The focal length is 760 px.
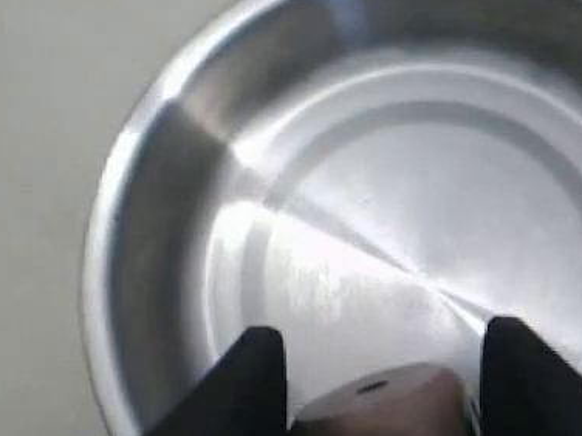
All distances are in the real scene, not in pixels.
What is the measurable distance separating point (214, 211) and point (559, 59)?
11.4 centimetres

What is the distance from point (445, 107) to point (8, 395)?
16.7 cm

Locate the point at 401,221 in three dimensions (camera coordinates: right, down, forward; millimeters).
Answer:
(35, 1, 236)

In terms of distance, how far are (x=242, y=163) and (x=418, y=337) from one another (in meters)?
0.077

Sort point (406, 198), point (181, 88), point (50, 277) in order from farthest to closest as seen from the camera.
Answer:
1. point (50, 277)
2. point (406, 198)
3. point (181, 88)

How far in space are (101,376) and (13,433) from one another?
0.070 m

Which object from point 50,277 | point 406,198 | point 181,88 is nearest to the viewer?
point 181,88

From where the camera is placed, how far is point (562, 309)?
222 mm

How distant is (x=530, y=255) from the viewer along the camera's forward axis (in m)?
0.226

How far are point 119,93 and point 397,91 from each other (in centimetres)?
9.6

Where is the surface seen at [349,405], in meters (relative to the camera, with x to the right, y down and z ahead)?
(0.009, 0.029, 0.117)

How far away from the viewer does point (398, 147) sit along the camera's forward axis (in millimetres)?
240

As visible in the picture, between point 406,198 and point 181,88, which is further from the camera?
point 406,198

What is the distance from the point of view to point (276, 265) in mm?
241

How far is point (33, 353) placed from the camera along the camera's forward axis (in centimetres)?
25.7

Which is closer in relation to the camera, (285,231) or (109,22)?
(285,231)

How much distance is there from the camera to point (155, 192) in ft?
0.721

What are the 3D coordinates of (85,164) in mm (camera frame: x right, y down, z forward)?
(-69, -18, 265)

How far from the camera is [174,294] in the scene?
23.6 centimetres

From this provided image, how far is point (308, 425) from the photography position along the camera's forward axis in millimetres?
115

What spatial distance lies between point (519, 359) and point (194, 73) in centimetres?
14.1

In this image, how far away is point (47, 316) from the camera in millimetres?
258
